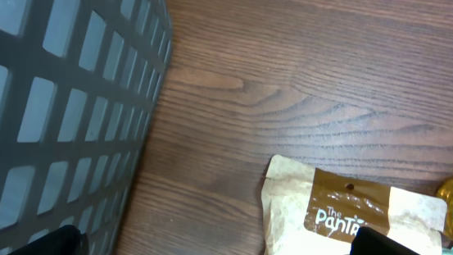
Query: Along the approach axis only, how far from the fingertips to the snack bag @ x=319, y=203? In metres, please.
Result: around 0.123 metres
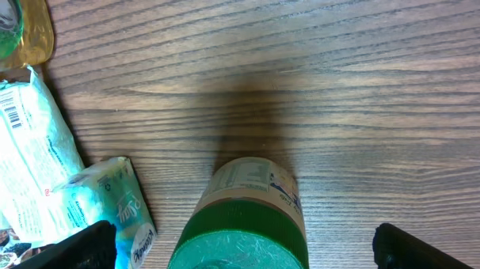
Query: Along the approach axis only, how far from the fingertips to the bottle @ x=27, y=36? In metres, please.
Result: around 0.092 metres
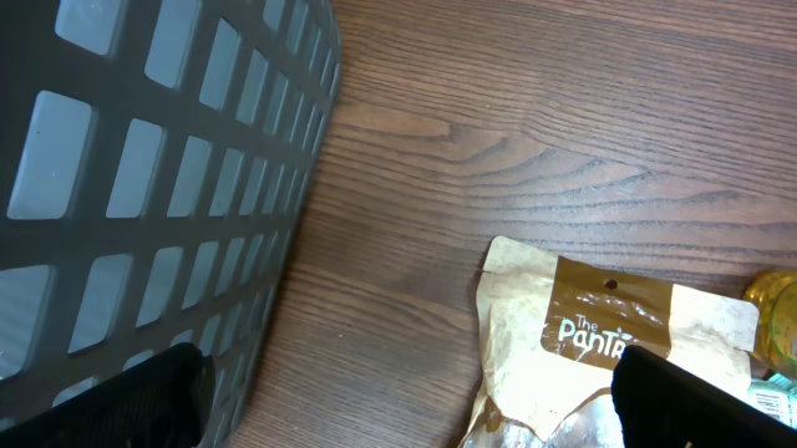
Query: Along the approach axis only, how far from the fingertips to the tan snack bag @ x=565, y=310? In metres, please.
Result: around 0.123 metres
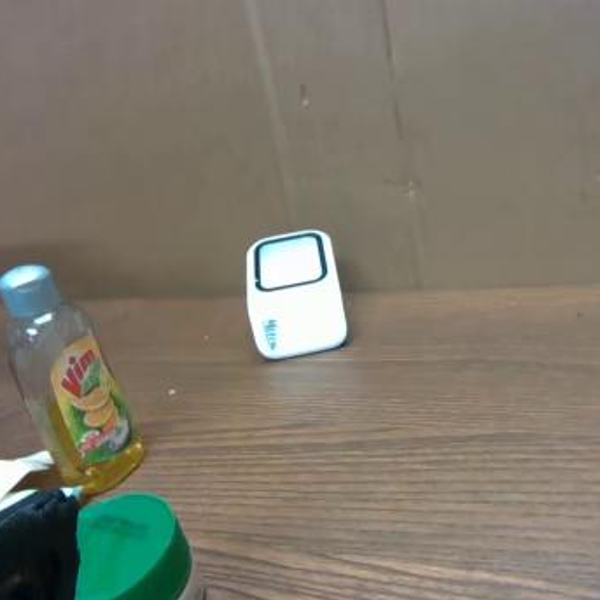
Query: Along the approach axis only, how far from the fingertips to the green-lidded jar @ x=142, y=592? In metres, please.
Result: around 0.086 metres
